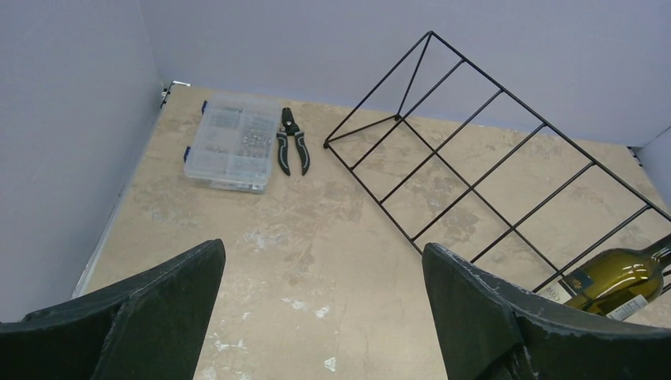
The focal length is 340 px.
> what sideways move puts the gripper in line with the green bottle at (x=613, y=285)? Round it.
35 cm to the right
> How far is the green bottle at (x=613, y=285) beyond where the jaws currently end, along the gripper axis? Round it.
Approximately 11 cm
